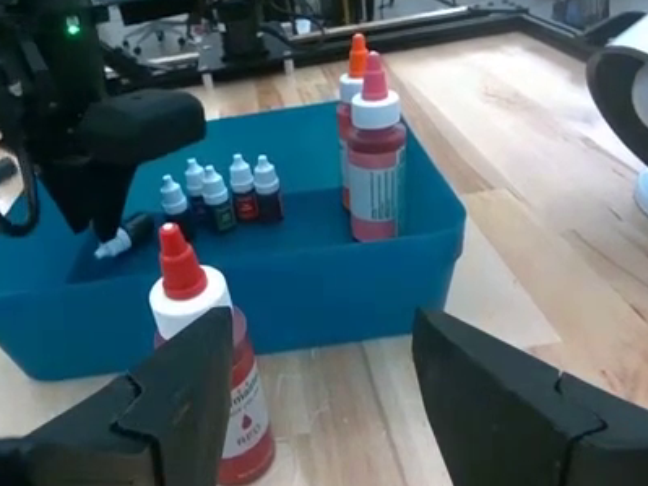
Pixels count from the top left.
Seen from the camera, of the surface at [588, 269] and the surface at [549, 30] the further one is the surface at [549, 30].
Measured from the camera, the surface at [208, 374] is 80 mm away.
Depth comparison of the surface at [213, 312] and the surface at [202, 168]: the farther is the surface at [202, 168].
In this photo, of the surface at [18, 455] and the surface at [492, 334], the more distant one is the surface at [492, 334].
